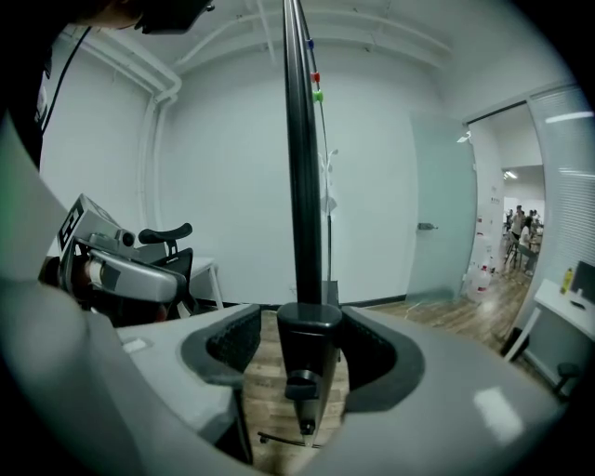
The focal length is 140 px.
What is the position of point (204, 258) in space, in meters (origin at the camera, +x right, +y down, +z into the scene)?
(-0.870, 0.212, 1.137)

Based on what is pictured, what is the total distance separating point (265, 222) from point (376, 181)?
0.973 meters

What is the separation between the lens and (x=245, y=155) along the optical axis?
103.9 cm

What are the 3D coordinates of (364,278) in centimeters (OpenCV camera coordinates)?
(58.9, 38.0, 115.3)

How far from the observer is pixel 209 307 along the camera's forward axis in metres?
1.232

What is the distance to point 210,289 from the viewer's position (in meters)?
1.226

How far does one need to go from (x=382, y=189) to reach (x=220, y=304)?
178.0 cm

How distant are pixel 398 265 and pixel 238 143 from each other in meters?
1.809

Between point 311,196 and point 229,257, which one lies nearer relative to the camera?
point 311,196

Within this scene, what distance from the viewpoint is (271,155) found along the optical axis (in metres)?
1.037

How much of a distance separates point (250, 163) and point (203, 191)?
50.2 centimetres

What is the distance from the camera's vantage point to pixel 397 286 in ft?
3.851

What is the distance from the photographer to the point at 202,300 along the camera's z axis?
4.089 ft

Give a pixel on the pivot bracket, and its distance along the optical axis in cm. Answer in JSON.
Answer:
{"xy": [309, 350], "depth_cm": 7.6}

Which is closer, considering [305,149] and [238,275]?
[305,149]

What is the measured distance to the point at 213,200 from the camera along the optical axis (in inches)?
43.27

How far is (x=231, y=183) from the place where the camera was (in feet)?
3.535
